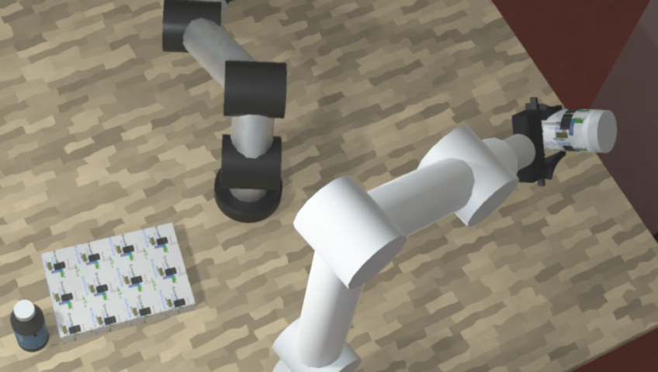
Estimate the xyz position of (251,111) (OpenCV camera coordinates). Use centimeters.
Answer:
(-12.2, -11.7, 192.0)

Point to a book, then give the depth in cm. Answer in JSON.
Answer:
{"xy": [117, 283], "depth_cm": 198.6}

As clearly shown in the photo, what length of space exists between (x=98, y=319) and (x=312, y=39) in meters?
0.674

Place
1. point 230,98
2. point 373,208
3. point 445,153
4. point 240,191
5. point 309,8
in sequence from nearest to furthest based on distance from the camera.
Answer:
1. point 373,208
2. point 445,153
3. point 230,98
4. point 240,191
5. point 309,8

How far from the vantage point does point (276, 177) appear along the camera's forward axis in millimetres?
1984

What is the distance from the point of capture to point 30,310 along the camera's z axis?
1.853 meters

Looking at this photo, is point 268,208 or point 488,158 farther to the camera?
point 268,208

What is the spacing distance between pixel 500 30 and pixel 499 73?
96 mm

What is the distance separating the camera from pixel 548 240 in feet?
7.007

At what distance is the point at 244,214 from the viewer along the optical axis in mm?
2063

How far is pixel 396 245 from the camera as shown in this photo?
142.5 centimetres

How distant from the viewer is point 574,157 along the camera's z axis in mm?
2218

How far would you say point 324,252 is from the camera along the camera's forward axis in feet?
4.638

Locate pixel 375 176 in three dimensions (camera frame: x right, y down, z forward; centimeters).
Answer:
(8.3, -1.7, 215.9)

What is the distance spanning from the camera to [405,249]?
209.9 cm

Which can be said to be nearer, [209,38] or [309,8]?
[209,38]

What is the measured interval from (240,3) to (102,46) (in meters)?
0.271

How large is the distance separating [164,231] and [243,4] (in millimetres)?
505
